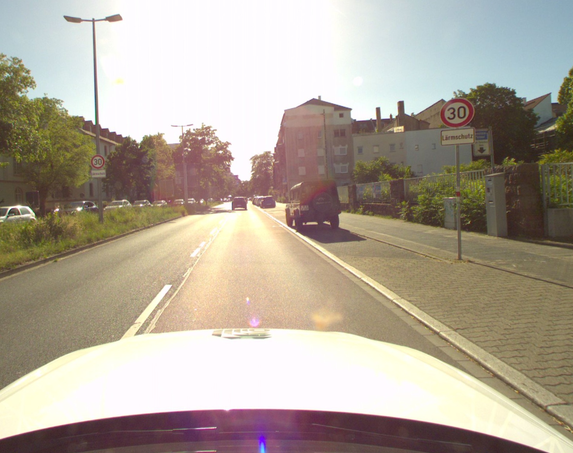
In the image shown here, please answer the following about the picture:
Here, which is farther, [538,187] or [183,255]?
[538,187]

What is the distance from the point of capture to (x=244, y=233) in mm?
14374

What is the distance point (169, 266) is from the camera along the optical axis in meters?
7.59

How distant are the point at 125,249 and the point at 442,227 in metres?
10.6

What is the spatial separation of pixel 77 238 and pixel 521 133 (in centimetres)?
7954

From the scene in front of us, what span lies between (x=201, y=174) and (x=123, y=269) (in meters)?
43.1

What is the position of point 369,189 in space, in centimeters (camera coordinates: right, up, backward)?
(471, 224, -2184)

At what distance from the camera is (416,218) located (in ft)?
51.7

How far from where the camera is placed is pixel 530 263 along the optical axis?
7072 mm

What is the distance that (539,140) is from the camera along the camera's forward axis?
261 feet

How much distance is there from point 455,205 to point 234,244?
292 inches

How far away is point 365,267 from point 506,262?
2456 mm

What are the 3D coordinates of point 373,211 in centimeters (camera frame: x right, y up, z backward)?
(467, 91, -2084)

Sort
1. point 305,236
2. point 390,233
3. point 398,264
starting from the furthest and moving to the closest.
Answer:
point 305,236 → point 390,233 → point 398,264

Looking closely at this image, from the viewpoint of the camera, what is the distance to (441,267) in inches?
279

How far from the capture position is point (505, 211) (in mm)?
10478

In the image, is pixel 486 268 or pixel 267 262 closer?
pixel 486 268

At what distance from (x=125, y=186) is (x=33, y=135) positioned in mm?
22752

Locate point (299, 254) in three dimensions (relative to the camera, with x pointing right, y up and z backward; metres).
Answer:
(0.26, -0.68, -9.46)

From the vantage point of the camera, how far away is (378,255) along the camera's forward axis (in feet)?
28.7

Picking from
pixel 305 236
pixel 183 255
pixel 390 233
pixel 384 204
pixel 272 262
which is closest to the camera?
pixel 272 262

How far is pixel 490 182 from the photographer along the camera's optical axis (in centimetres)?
1060

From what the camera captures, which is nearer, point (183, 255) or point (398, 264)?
point (398, 264)
